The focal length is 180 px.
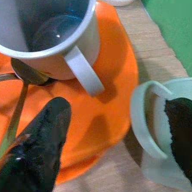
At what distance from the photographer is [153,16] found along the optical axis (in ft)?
0.850

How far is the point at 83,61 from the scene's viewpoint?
121 mm

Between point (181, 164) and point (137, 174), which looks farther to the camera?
point (137, 174)

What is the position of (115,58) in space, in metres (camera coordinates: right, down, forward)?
(0.019, -0.036, 0.169)

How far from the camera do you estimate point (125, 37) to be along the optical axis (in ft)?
0.563

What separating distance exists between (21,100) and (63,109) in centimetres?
9.4

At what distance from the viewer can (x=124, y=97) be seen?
0.478 feet

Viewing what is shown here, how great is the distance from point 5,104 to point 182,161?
0.154m

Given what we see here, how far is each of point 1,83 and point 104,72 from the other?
10.3 cm

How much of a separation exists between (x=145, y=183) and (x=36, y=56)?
0.144 metres

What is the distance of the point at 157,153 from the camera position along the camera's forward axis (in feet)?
0.365

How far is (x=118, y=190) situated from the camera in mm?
156

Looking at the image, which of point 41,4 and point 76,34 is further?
point 41,4

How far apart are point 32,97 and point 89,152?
0.283 feet

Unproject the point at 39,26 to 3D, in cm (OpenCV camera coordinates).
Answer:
(-5.6, -6.9, 17.4)

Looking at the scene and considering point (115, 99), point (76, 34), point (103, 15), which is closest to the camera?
point (76, 34)

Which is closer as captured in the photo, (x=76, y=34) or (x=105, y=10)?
(x=76, y=34)

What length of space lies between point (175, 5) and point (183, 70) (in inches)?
3.30

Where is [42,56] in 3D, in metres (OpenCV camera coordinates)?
(-0.034, -0.025, 0.111)

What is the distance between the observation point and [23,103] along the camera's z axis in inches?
6.60

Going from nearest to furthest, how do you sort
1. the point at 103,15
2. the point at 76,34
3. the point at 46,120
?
1. the point at 46,120
2. the point at 76,34
3. the point at 103,15

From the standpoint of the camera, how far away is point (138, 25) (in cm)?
26.0

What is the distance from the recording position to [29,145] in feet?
0.209
